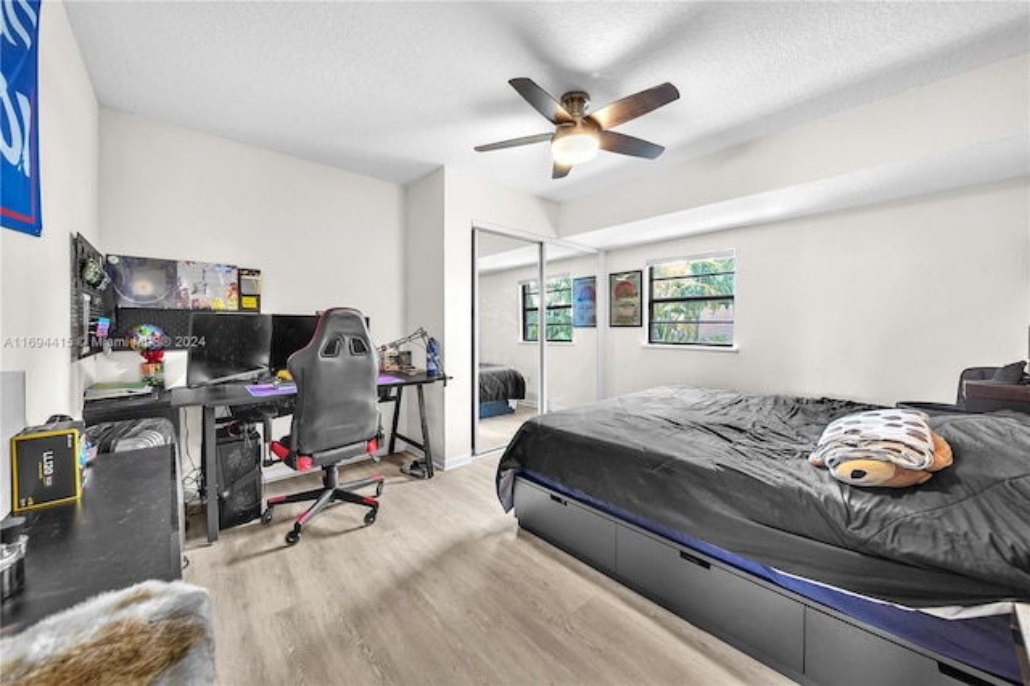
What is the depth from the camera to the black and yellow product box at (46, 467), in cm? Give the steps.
Edge pixels: (46, 423), (46, 505)
Physical size across the view ≈ 21.2 cm
Size in pixels = 505 − 423 = 82 px
Focal length ≈ 410 px
Depth = focal length × physical size ÷ size in pixels = 410 × 21.2 ÷ 82 = 106.0 cm
